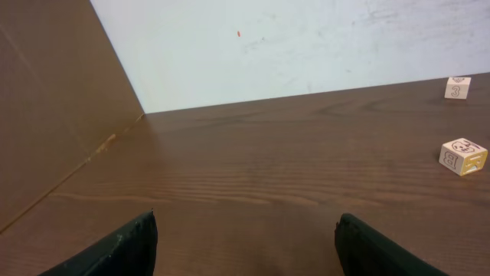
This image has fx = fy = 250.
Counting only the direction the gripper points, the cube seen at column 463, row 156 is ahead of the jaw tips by 6.8 inches.
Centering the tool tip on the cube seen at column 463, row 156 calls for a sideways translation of 9.7 inches to the right.
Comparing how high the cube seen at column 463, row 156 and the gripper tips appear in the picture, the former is higher.
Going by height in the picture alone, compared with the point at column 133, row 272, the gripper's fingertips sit higher.
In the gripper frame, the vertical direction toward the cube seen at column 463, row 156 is down.
